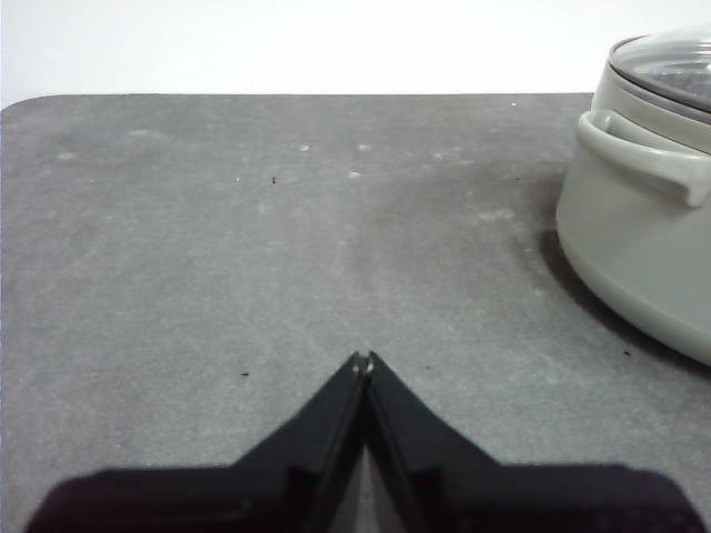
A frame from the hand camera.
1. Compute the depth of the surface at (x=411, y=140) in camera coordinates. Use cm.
I'd say 56.9 cm.
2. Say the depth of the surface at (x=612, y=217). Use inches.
Somewhere near 10.9 in.
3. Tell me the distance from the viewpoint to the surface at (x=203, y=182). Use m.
The camera is 0.466 m from the surface at (x=203, y=182).
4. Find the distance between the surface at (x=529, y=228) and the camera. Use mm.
About 411 mm from the camera.
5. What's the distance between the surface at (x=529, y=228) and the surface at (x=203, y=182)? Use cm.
Estimated: 29.1 cm.
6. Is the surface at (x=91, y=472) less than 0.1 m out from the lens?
No
